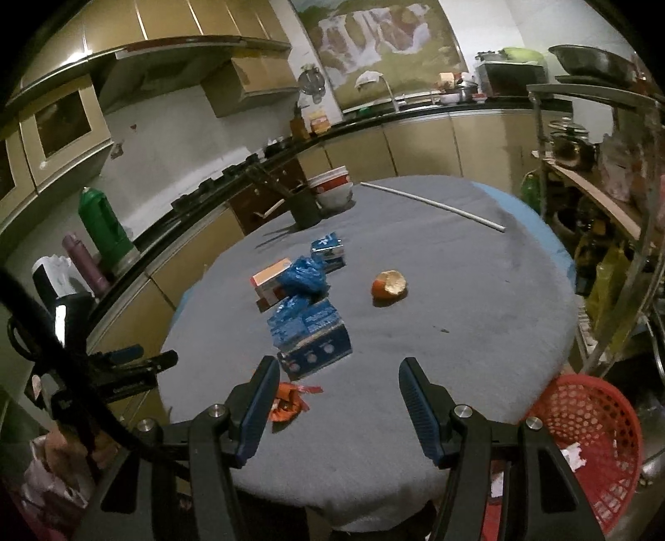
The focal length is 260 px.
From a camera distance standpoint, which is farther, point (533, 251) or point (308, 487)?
point (533, 251)

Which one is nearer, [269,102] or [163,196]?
[163,196]

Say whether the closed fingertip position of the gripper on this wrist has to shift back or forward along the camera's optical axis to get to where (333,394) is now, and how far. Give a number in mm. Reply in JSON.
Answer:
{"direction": "forward", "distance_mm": 142}

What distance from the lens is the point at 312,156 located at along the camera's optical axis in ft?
4.789

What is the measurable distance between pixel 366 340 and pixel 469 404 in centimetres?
15.1

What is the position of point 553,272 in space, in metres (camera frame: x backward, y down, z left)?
(-0.253, -0.028, -0.293)

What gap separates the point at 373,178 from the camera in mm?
1574

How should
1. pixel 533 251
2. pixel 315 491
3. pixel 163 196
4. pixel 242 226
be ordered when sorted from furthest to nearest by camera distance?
pixel 163 196 > pixel 242 226 > pixel 533 251 > pixel 315 491

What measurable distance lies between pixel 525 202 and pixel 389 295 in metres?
1.535

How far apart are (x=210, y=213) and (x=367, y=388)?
0.839m

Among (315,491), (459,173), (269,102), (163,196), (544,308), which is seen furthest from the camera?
(269,102)

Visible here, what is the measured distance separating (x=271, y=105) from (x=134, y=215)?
5.266ft

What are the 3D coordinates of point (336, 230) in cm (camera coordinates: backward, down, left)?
(-58.7, -14.6, -0.1)

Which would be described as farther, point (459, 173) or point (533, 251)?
point (459, 173)

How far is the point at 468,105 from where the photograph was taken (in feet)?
3.377

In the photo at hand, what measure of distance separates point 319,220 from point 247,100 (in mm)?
1382

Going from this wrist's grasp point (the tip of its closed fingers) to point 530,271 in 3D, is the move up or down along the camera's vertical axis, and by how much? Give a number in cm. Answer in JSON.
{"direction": "up", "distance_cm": 6.7}

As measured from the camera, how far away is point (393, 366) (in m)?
0.272

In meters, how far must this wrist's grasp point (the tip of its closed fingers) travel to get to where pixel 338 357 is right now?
0.183

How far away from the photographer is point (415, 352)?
0.275 m

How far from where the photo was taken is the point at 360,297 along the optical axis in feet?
1.245

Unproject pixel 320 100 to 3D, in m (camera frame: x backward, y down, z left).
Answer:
(-1.729, -1.646, 0.136)

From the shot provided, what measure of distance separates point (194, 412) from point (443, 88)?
207.6 cm

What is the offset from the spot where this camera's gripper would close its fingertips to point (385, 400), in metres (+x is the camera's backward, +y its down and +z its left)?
(-0.115, 0.074, -0.049)

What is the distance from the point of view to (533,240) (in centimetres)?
30.9

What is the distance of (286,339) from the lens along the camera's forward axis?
12.16 inches

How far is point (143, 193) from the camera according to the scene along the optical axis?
39.01 inches
